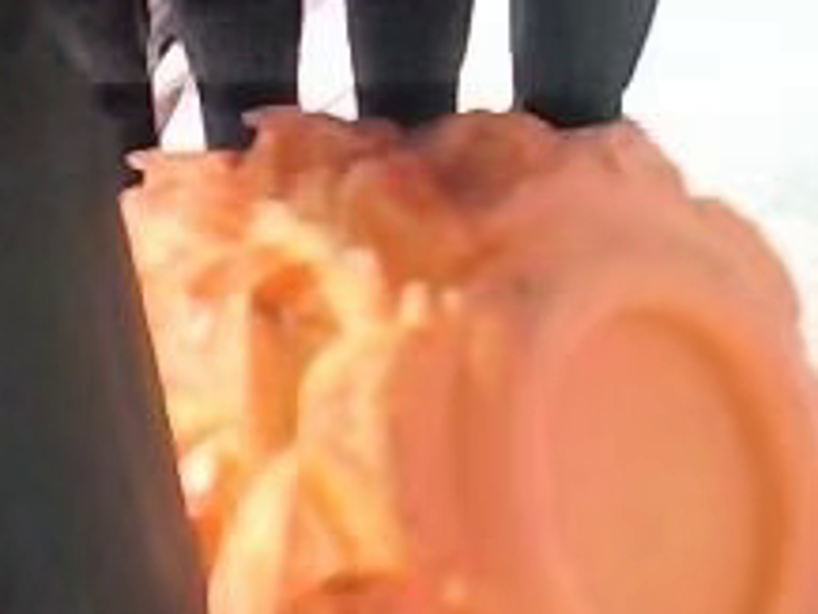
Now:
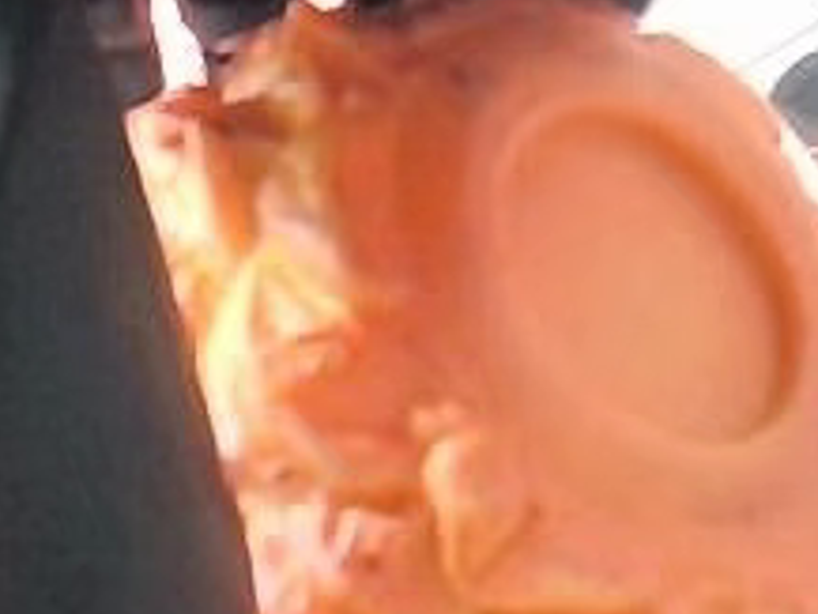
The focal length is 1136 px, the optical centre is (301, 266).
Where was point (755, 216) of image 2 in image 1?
moved
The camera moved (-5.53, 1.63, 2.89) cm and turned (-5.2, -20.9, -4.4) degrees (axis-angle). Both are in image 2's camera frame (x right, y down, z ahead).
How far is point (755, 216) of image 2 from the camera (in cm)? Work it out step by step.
Same point in image 1: it moved, so can't triangulate
Estimated depth ~ 9.6 cm
